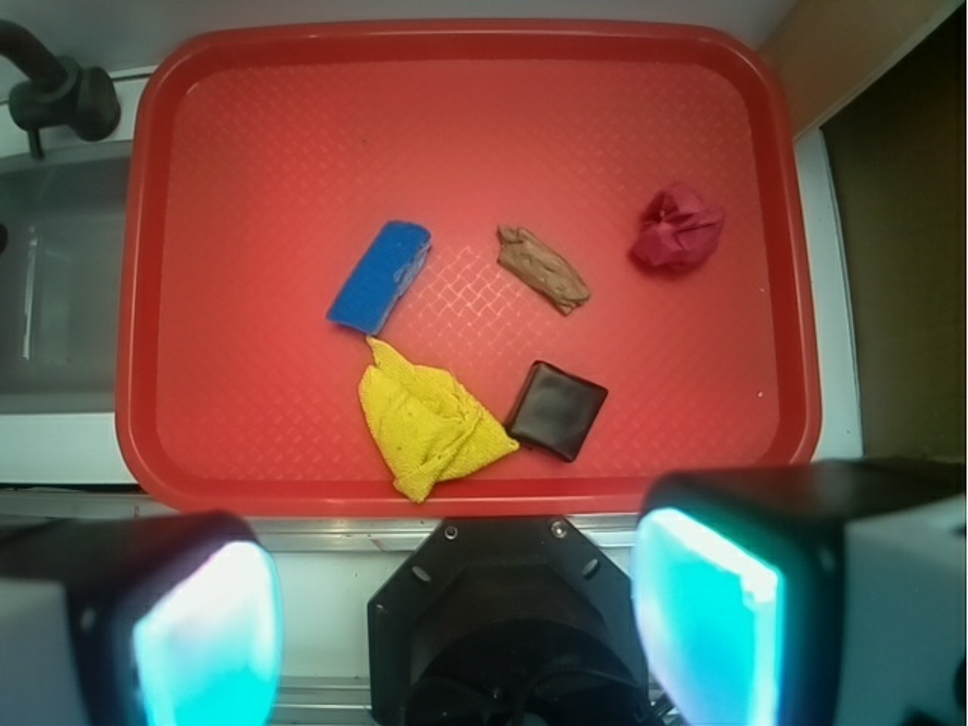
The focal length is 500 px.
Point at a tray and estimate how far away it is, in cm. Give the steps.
Location: (454, 91)
Edge pixels: (124, 272), (806, 264)
Size in pixels = √((806 − 124)² + (272 − 264)²) = 682 px
Actual size ≈ 43.2 cm
Distance from the camera = focal length × actual size ÷ size in pixels = 500 × 43.2 ÷ 682 = 31.7 cm
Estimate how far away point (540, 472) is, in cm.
30.2
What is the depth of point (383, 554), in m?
0.312
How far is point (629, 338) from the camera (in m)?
0.315
